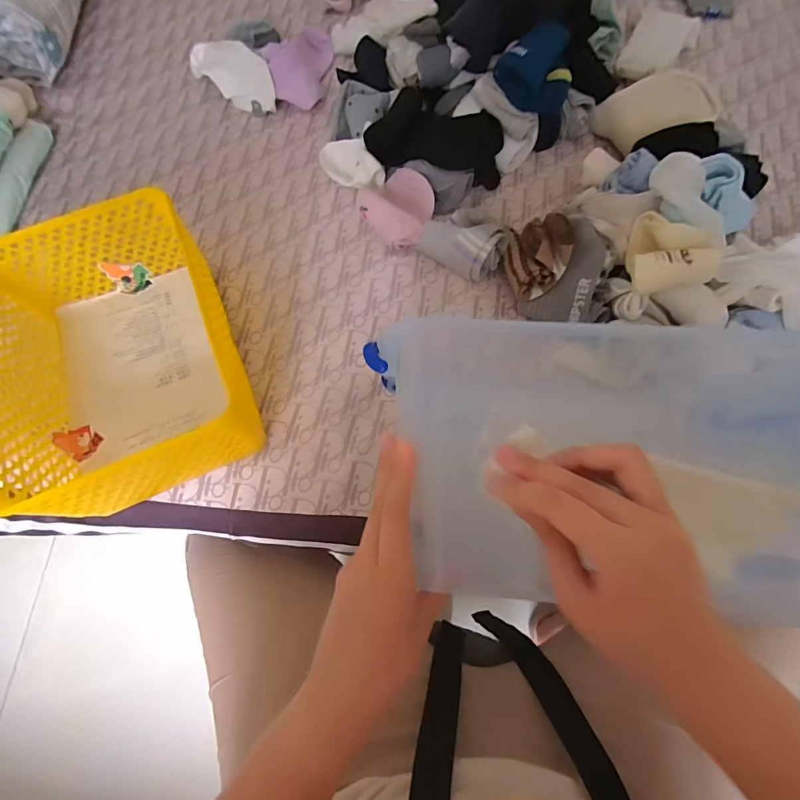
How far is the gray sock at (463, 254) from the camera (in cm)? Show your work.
Edges: (414, 248), (498, 248)
Actual size ≈ 10.0 cm
Apparent size = 498 - 414 = 84 px
Focal length ≈ 420 px
Distance = focal length * actual size / apparent size = 420 * 10.0 / 84 = 50.0 cm
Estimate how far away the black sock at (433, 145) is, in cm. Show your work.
Edges: (373, 122), (501, 149)
Actual size ≈ 16.0 cm
Apparent size = sqrt((501 - 373)^2 + (149 - 122)^2) = 131 px
Distance = focal length * actual size / apparent size = 420 * 16.0 / 131 = 51.3 cm
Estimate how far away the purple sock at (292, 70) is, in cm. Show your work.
Edges: (286, 40), (311, 110)
Actual size ≈ 10.4 cm
Apparent size = sqrt((311 - 286)^2 + (110 - 40)^2) = 74 px
Distance = focal length * actual size / apparent size = 420 * 10.4 / 74 = 59.0 cm
